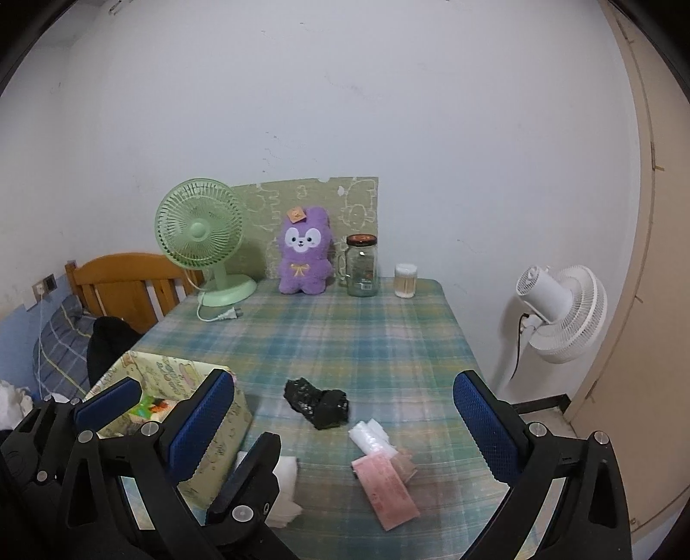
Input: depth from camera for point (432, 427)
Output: Relative to the camera, point (432, 427) sits at a depth of 11.9 in.
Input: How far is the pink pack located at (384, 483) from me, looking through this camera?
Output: In camera coordinates, the pink pack located at (384, 483) has a depth of 9.0 in.
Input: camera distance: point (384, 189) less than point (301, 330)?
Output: no
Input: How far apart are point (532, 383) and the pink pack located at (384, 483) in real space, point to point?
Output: Straight-line distance, point (532, 383) to the pink pack located at (384, 483): 41.6 in.
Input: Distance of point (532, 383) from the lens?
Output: The scene depth at point (532, 383) is 35.6 in.
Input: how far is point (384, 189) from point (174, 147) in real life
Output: Point (174, 147) and point (384, 189) sit about 25.6 in from each other.
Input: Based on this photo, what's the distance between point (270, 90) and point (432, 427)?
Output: The actual distance between point (270, 90) and point (432, 427) is close to 31.8 in.
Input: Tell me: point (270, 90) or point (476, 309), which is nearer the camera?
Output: Comparing point (270, 90) and point (476, 309), the smaller distance from the camera belongs to point (270, 90).
